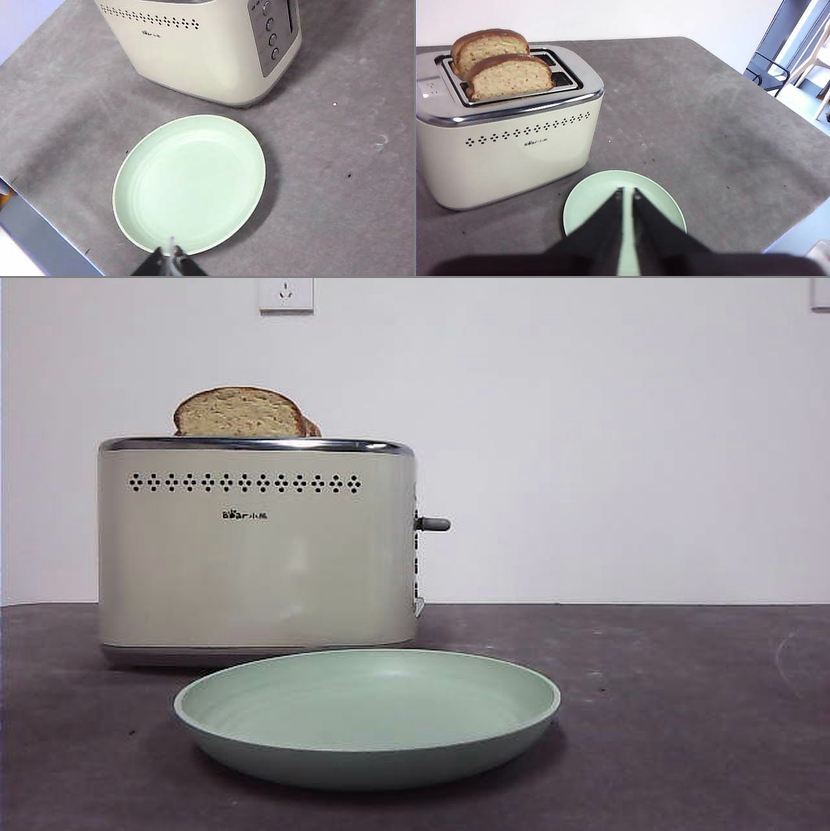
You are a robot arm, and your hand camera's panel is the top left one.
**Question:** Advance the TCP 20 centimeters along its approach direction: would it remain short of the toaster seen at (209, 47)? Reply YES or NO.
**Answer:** YES

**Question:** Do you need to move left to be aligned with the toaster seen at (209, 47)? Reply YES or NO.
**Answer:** NO

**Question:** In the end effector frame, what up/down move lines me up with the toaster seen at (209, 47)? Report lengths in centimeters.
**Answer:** Should be 7.5 centimeters up.

